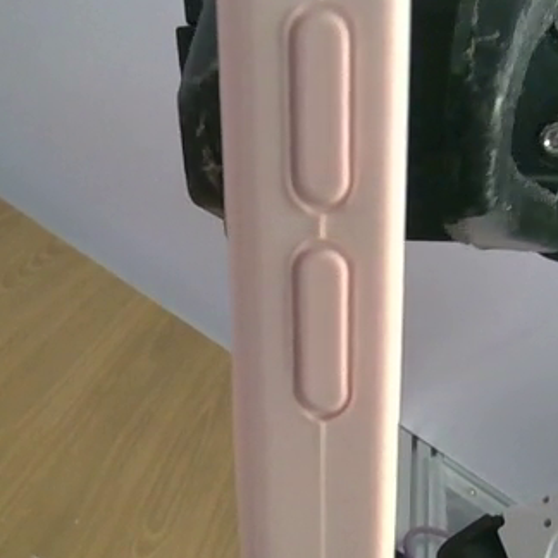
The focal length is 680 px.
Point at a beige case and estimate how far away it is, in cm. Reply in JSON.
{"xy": [310, 26], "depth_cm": 5.5}
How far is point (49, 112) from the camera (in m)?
0.675
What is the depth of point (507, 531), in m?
0.489
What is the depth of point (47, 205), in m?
0.723
